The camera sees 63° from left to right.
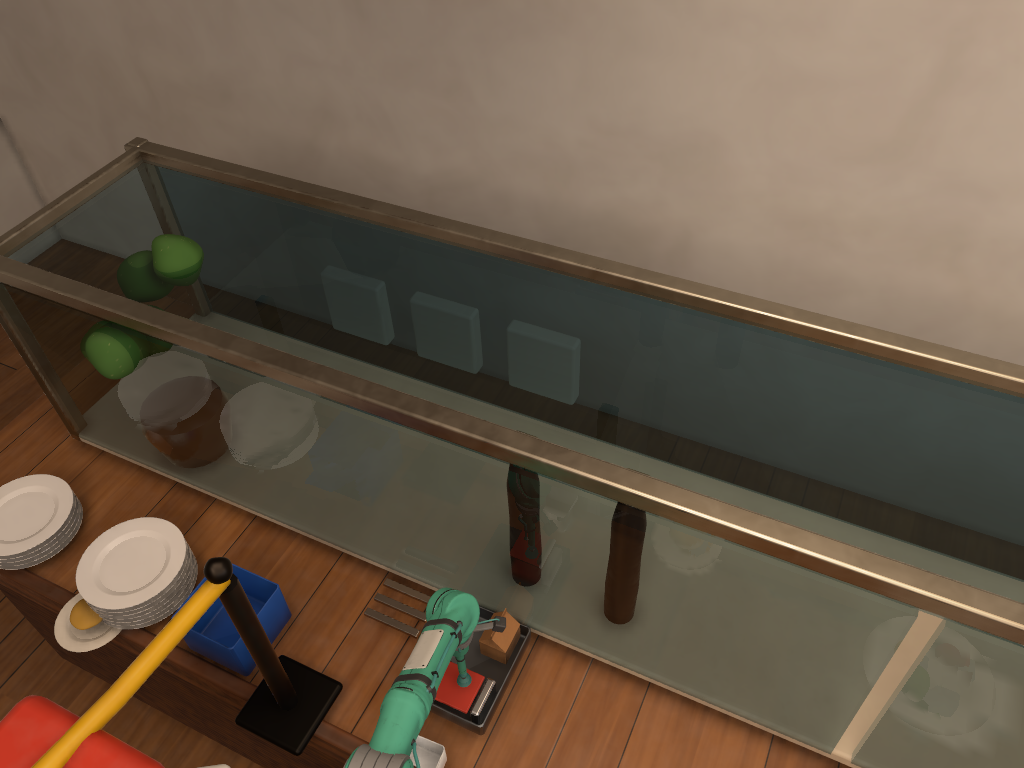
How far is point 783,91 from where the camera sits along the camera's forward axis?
8.043ft

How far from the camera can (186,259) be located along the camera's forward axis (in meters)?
1.967

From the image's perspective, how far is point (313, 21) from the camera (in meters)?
3.029

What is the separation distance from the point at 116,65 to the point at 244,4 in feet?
2.981

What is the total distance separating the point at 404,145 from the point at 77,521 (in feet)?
5.895

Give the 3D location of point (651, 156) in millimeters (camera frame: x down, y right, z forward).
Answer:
(-761, 466, 2789)

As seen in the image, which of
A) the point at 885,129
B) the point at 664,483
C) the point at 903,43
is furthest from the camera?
the point at 885,129

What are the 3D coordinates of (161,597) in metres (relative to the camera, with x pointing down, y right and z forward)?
(0.514, -0.843, 2.007)

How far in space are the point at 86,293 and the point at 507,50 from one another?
62.09 inches

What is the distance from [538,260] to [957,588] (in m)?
1.078

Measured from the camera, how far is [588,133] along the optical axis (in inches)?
111.66

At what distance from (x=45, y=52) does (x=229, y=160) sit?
3.285 feet

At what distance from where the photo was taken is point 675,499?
1423 millimetres

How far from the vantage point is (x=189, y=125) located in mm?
3705

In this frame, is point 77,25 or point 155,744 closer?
point 155,744

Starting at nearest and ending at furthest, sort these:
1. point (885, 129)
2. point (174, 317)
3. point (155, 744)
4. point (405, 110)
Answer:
point (174, 317) < point (885, 129) < point (155, 744) < point (405, 110)

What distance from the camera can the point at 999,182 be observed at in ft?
7.728

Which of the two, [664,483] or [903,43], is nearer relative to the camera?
[664,483]

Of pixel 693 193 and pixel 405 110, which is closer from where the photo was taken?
pixel 693 193

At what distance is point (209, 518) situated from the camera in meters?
2.267

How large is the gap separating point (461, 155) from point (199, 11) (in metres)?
1.181

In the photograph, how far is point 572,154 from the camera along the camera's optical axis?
2.921 meters

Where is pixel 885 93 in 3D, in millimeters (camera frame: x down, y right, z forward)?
(-812, 1044, 2331)
